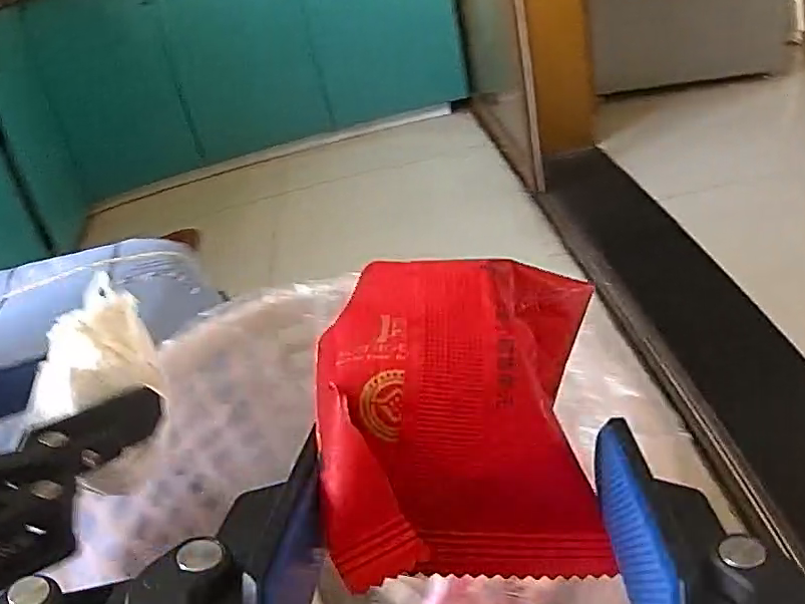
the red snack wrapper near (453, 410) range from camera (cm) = 11.2
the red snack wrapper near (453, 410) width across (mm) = 44
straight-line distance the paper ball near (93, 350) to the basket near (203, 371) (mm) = 123
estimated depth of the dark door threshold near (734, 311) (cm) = 94.0
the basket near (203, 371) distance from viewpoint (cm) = 30.1
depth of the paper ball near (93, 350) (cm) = 18.1
